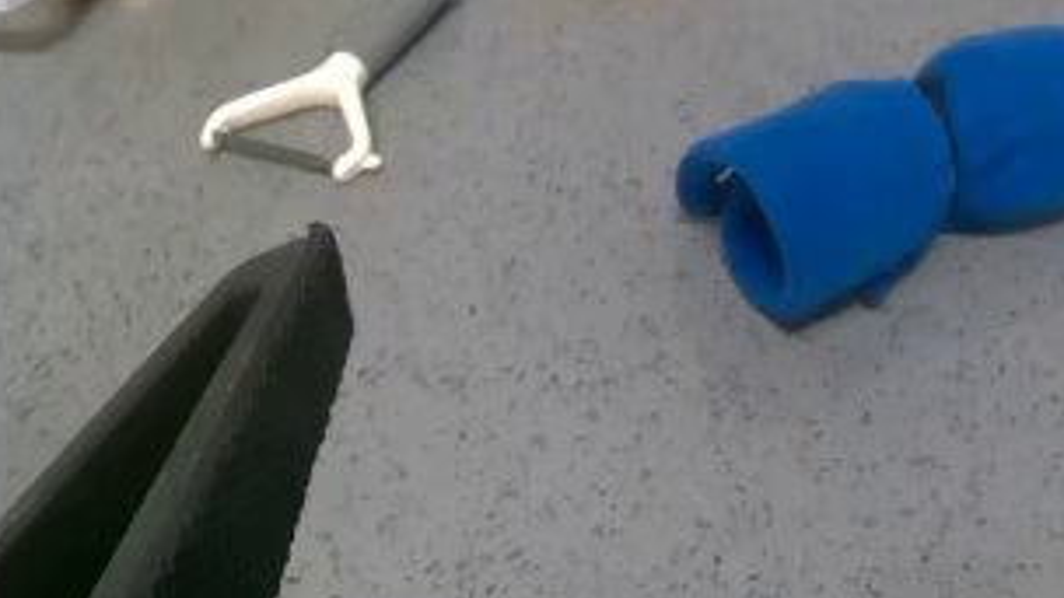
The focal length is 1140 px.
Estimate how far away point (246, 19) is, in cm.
48.8
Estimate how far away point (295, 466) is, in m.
0.108
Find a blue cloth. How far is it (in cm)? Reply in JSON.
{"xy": [824, 180], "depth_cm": 33.6}
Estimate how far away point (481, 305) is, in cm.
36.7
